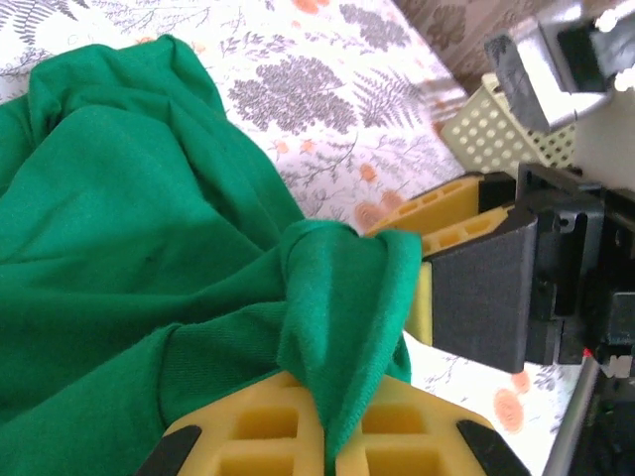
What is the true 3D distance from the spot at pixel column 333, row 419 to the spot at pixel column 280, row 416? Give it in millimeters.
It's about 11 millimeters.
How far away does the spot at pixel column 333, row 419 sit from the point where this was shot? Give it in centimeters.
Looks like 6.8 centimeters.
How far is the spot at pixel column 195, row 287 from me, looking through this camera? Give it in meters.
It's about 0.189 meters away.
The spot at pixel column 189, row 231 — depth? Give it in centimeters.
19.2 centimeters.
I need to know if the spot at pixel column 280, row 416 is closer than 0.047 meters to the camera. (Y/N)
N
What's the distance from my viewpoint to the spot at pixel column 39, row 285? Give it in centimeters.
16.0 centimeters, roughly.
